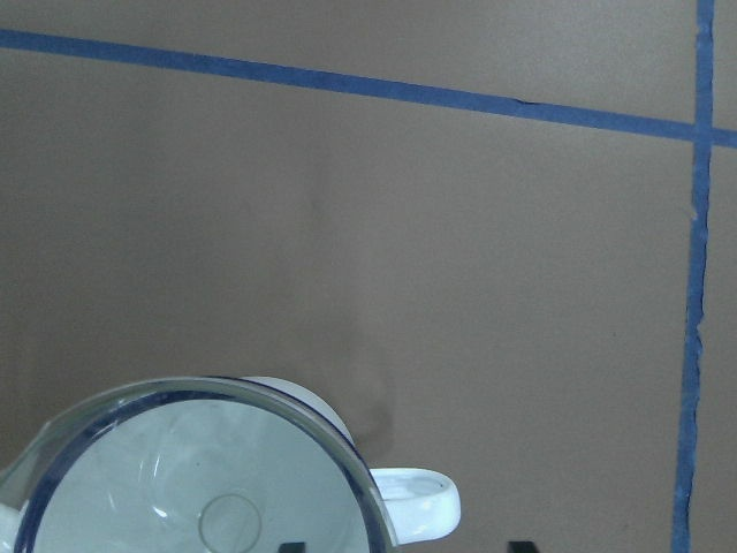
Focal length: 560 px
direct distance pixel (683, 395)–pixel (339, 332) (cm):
17
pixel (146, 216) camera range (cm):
26
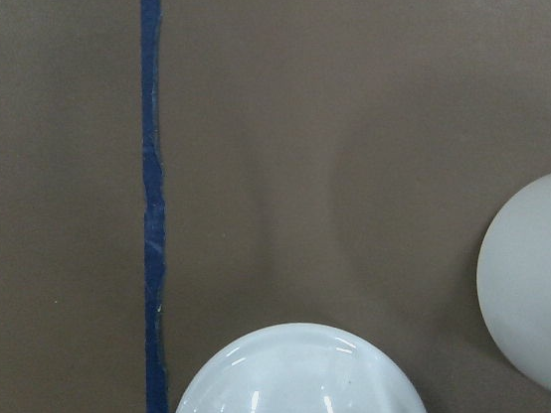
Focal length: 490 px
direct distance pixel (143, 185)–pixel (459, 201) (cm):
14
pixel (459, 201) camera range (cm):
20
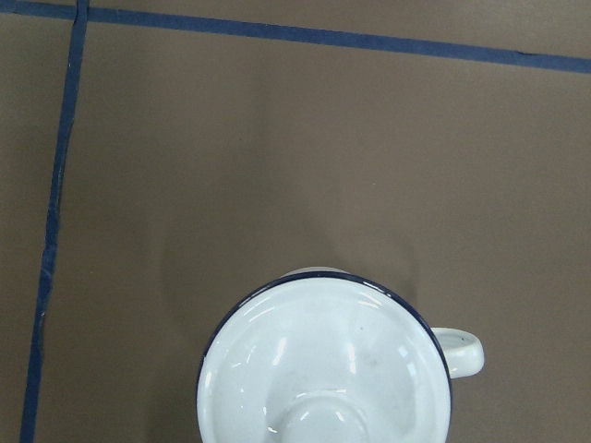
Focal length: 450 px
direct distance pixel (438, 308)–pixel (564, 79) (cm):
17
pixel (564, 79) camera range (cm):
29
